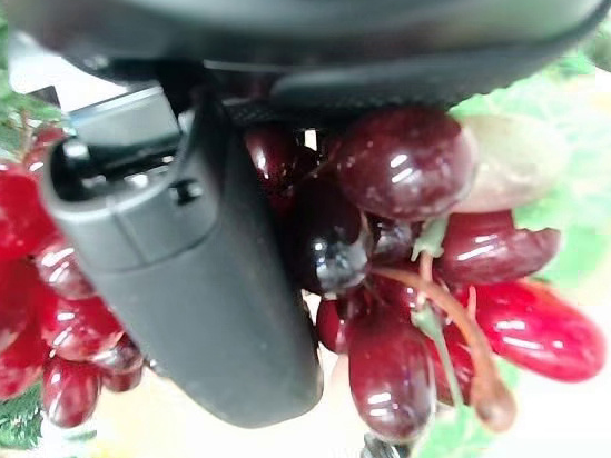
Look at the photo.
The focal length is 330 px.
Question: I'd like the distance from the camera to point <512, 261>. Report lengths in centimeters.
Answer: Its depth is about 9.4 cm.

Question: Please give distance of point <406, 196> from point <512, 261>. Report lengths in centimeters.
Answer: 4.8 cm or so.

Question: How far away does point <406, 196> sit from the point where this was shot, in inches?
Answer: I'd say 2.6 in.

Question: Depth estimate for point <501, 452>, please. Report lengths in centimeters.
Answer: 17.4 cm, roughly.

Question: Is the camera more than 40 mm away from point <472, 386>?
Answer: Yes.

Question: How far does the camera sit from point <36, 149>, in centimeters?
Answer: The depth is 9.3 cm.

